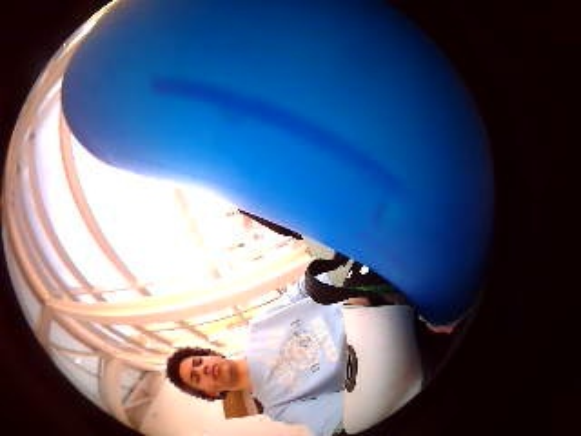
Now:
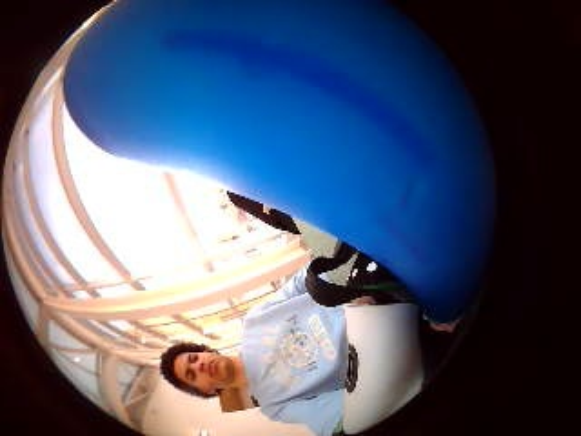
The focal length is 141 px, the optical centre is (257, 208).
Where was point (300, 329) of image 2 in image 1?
[303, 332]
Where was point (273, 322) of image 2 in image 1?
[277, 326]
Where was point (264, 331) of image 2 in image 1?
[268, 334]
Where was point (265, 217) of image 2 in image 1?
[270, 224]
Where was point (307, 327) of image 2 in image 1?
[310, 330]
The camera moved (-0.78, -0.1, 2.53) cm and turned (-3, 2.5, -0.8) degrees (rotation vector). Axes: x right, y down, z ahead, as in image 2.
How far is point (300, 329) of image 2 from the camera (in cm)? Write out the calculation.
Match in image 1: (303, 332)
Lens distortion: too large to triangulate
Estimated depth: about 33.5 cm
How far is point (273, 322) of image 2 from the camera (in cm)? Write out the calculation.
Match in image 1: (277, 326)
Lens distortion: too large to triangulate
Estimated depth: about 40.0 cm
